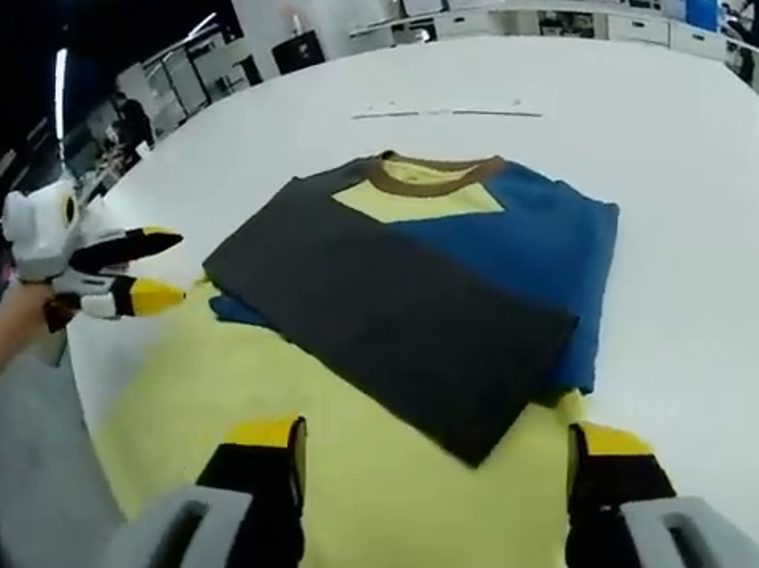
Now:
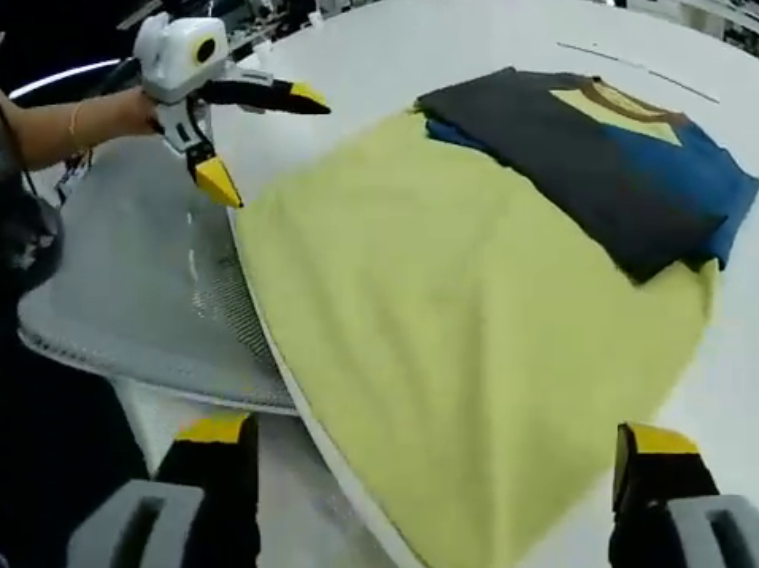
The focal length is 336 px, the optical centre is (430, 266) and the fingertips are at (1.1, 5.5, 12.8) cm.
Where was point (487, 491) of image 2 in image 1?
out of view
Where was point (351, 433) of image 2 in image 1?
out of view
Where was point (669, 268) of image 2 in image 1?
[516, 423]
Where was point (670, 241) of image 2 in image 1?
[510, 379]
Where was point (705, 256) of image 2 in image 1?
[562, 388]
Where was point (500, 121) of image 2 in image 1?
[279, 271]
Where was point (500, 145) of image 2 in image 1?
[278, 313]
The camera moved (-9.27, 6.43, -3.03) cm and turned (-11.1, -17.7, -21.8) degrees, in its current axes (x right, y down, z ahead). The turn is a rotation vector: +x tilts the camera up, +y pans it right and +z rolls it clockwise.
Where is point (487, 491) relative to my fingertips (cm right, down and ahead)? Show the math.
Same point in image 1: out of view, so can't triangulate
Depth by eye ~ 12.9 cm
Right of the camera ~ 2.6 cm
Down from the camera ~ 10.5 cm
Offset = (right, down, depth) - fingertips = (2.6, 10.5, 12.9) - (1.1, 5.5, 12.8) = (1.5, 5.0, 0.1) cm
Between the fingers? no
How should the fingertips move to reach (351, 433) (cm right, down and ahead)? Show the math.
Same point in image 1: out of view, so can't triangulate
Depth by eye ~ 16.3 cm
Right of the camera ~ -4.3 cm
Down from the camera ~ 9.2 cm
Offset = (right, down, depth) - fingertips = (-4.3, 9.2, 16.3) - (1.1, 5.5, 12.8) = (-5.4, 3.7, 3.5) cm
Between the fingers? no
